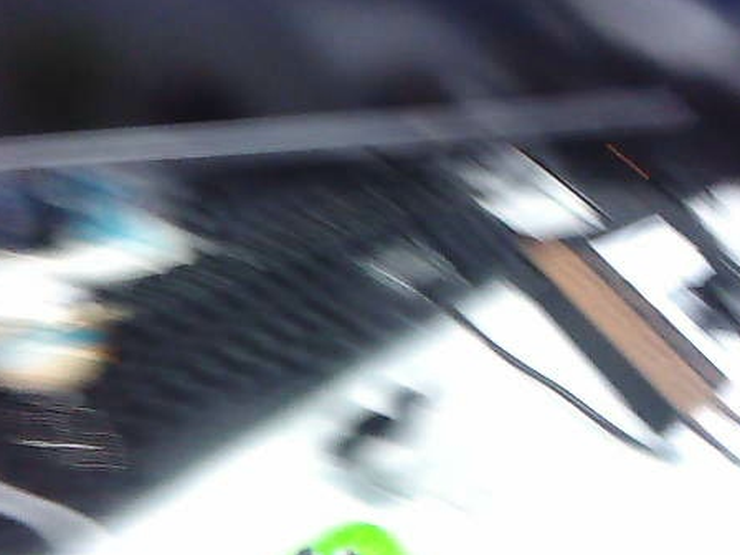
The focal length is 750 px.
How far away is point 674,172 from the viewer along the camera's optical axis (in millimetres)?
806

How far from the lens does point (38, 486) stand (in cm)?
36.2

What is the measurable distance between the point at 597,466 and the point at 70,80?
41.3 cm

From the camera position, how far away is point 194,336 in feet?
1.46

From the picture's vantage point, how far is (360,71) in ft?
1.43

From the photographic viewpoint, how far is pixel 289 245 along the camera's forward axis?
1.689ft

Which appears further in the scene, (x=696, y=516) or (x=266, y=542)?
(x=696, y=516)

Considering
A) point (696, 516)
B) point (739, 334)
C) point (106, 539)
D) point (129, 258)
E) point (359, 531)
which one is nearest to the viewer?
point (359, 531)

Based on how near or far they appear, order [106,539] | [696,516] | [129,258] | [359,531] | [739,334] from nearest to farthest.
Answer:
[359,531]
[106,539]
[129,258]
[696,516]
[739,334]

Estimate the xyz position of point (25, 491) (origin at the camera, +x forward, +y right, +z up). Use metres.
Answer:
(0.358, -0.159, -0.099)

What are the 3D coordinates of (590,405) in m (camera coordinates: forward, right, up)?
(0.569, 0.168, -0.098)

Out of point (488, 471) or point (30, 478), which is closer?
point (30, 478)

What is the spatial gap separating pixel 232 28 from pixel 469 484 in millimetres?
309

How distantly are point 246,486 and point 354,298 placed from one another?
0.462 feet

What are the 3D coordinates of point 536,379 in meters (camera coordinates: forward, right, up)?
(0.570, 0.127, -0.078)

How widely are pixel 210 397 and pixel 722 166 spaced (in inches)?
25.51

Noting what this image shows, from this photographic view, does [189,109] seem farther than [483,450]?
No

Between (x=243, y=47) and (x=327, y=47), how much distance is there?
0.05m

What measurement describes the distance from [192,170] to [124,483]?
0.27 meters

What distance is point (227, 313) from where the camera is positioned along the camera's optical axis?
462mm

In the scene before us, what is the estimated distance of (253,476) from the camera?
439 millimetres

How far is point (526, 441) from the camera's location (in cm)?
52.3

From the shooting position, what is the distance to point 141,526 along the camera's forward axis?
1.310 ft
